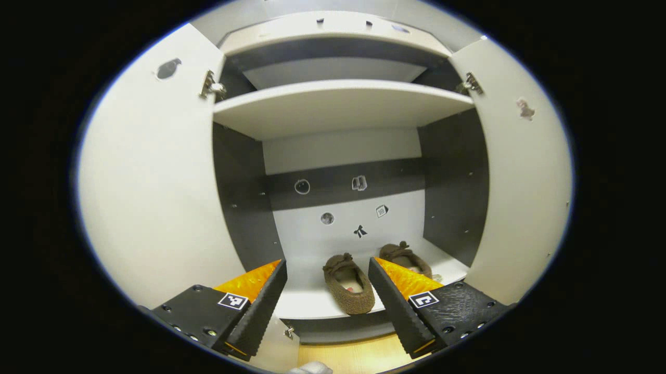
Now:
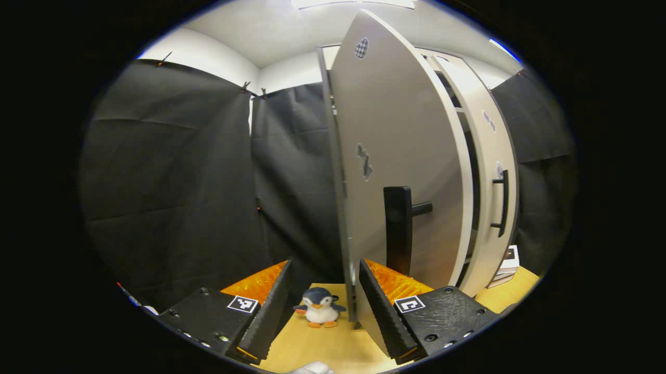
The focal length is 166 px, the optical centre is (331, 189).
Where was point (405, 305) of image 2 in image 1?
on the gripper
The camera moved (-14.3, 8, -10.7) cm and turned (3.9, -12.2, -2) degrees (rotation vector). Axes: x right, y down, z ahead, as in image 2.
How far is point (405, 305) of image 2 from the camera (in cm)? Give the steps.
In image 1: it moves with the camera, so can't triangulate
Depth ≈ 5.9 cm
